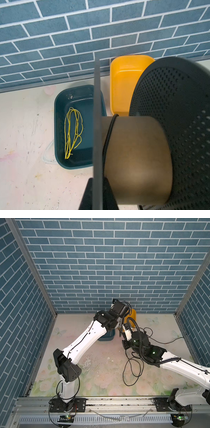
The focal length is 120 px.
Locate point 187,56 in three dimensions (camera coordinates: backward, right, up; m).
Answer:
(-0.543, 0.349, 0.191)

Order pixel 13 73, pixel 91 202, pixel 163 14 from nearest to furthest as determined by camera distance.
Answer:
pixel 91 202
pixel 163 14
pixel 13 73

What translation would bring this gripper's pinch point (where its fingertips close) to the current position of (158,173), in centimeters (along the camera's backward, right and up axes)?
(-0.2, 4.9, 0.8)

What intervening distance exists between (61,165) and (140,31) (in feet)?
1.494

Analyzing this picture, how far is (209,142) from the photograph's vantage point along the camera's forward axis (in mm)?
66

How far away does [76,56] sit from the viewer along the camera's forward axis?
0.455 metres

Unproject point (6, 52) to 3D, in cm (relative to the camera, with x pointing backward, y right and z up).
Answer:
(-39.3, -33.4, 16.7)

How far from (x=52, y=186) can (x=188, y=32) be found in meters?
0.653

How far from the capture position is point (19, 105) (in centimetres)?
46.5

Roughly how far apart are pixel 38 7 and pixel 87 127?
340mm

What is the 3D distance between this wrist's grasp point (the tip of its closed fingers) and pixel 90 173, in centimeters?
30.2

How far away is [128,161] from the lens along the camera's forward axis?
3.62 inches

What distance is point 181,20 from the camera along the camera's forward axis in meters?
0.404

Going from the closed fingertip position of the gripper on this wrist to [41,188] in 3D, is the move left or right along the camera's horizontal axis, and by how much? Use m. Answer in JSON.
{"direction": "left", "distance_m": 0.192}

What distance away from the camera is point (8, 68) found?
1.479 feet

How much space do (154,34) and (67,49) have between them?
300mm

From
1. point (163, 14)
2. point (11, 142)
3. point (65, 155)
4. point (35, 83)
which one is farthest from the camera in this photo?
point (35, 83)

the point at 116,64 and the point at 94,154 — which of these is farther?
the point at 116,64

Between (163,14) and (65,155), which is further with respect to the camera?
(163,14)

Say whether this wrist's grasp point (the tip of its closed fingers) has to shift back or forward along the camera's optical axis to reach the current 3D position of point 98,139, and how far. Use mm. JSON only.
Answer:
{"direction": "back", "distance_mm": 19}

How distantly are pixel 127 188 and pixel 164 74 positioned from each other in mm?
94

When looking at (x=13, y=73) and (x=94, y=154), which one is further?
(x=13, y=73)

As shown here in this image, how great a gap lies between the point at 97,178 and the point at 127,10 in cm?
40.8

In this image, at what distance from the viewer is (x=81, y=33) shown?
15.07 inches

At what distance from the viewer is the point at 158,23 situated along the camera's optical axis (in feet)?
1.303

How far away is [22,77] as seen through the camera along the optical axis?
0.500m

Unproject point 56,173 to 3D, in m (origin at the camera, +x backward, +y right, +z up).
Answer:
(-0.356, -0.157, -0.206)
